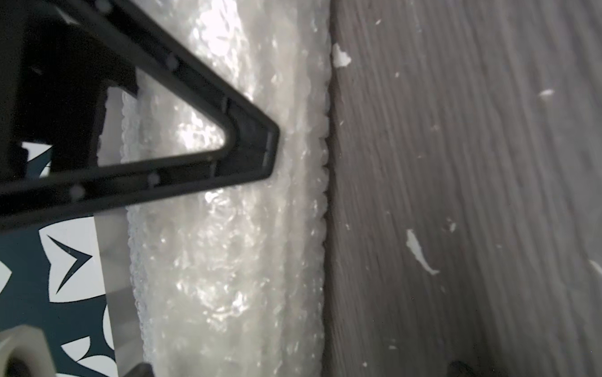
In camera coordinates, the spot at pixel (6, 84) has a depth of 6.4 centimetres.
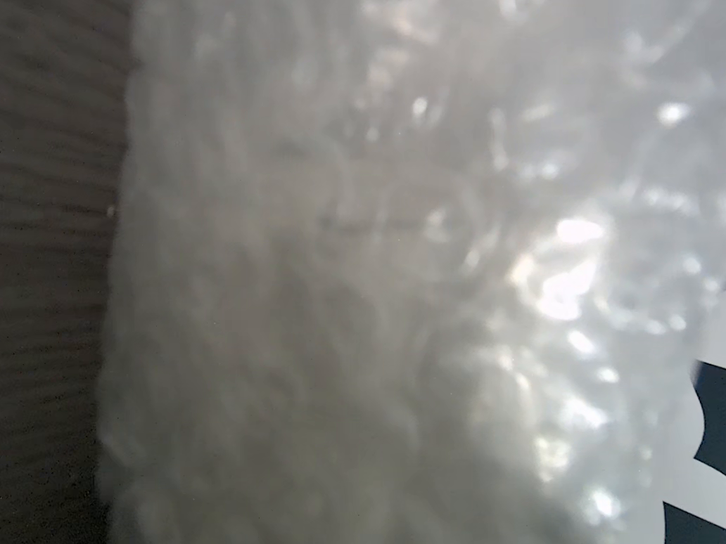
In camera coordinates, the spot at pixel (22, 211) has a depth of 5.7 centimetres.
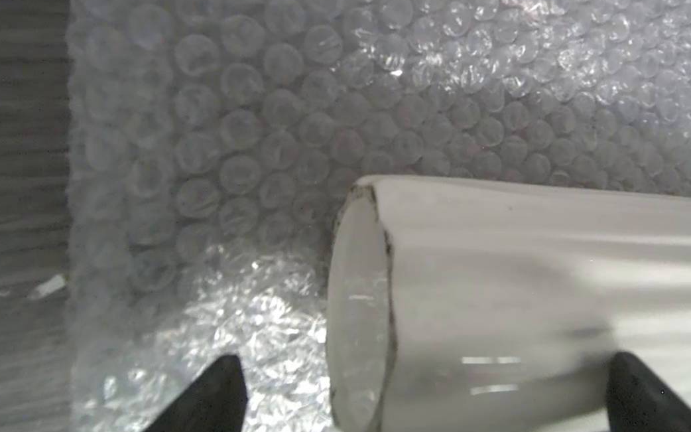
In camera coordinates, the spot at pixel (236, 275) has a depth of 12.3 centimetres.
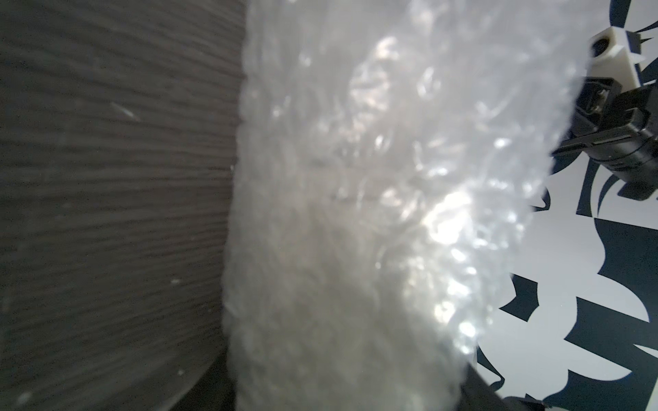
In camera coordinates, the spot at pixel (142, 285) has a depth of 6.4 centimetres.
